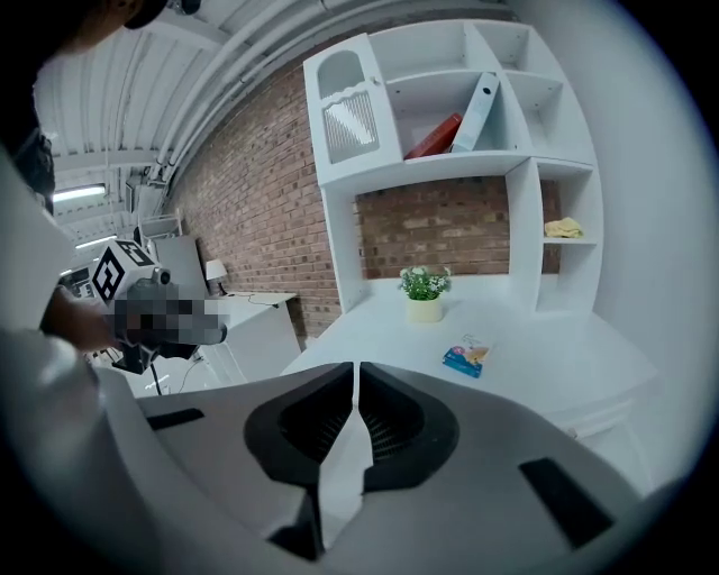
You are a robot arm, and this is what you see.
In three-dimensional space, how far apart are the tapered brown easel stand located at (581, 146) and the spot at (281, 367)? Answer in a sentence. I don't see the tapered brown easel stand anywhere in the frame.
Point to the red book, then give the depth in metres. (435, 137), 0.427 m
